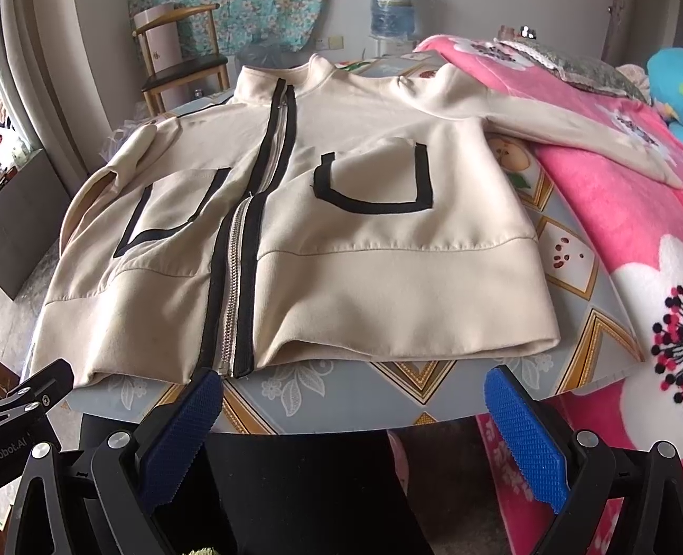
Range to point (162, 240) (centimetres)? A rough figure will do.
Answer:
Maybe 24 cm.
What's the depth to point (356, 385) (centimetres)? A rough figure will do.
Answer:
17 cm, roughly.
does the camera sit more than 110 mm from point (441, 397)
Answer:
yes
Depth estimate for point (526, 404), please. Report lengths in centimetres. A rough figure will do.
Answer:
Roughly 8 cm.
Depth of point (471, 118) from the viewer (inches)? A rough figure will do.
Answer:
Its depth is about 13 in.
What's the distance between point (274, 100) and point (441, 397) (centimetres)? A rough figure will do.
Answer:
It comes to 46 cm.
